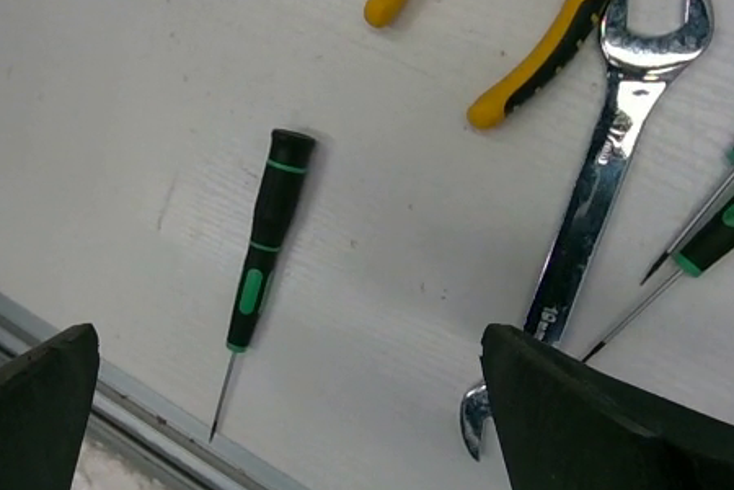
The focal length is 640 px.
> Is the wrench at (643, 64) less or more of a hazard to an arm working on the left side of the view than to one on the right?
less
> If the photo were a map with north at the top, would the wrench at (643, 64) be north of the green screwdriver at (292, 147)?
yes
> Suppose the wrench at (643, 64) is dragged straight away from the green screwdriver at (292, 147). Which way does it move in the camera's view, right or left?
right
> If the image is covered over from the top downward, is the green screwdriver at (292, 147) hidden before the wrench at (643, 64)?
no
